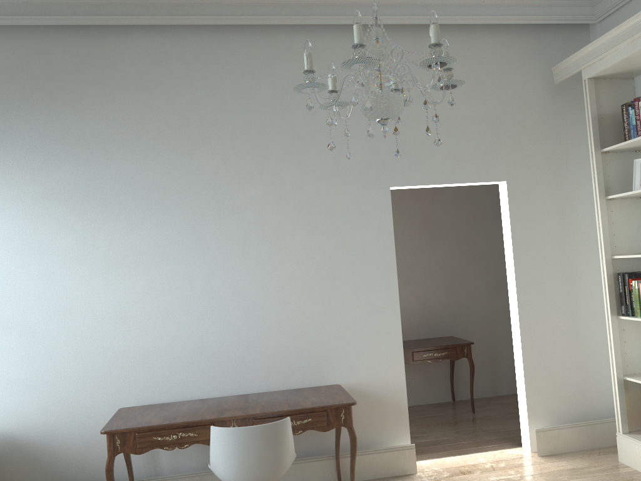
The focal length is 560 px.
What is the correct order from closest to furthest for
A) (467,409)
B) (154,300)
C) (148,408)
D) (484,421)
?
(148,408)
(154,300)
(484,421)
(467,409)

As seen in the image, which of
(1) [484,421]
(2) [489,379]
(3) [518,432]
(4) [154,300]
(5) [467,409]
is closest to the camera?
(4) [154,300]

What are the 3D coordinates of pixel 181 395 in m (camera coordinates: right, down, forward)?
(-0.92, 1.03, 3.70)

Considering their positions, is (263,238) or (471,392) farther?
(471,392)

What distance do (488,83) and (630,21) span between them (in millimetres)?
1043

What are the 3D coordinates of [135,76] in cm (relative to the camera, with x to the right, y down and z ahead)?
(-126, -111, 378)

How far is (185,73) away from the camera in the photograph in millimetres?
3829

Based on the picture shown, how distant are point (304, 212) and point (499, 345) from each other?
302 centimetres

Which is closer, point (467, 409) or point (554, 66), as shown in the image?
point (554, 66)

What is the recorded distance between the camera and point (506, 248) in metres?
4.23

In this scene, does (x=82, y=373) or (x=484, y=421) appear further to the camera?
(x=484, y=421)

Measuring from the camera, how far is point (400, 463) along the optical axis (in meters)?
3.81

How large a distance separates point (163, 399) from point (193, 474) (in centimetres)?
51

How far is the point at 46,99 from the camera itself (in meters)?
3.67

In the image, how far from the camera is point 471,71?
417 cm

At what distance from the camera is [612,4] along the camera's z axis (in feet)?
13.2

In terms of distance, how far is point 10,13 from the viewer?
356 cm

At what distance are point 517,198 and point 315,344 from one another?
1860mm

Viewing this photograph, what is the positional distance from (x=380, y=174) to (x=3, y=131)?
254 cm

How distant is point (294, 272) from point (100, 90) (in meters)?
1.80

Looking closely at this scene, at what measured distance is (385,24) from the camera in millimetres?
4079

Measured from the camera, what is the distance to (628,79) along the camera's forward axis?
3.92m

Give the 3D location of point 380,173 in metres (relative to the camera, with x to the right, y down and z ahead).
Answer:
(0.44, -0.48, 4.01)
